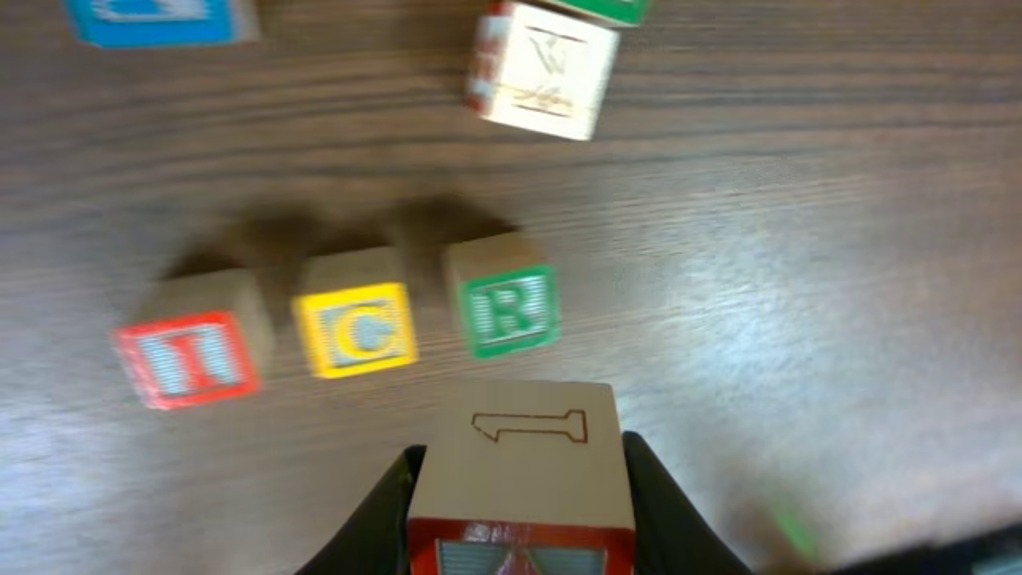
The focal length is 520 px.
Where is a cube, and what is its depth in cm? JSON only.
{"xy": [353, 312], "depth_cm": 15.5}
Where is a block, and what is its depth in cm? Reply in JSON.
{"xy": [194, 344], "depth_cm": 14.7}
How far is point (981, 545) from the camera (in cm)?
40.5
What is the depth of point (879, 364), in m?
0.274
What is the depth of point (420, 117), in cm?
16.3
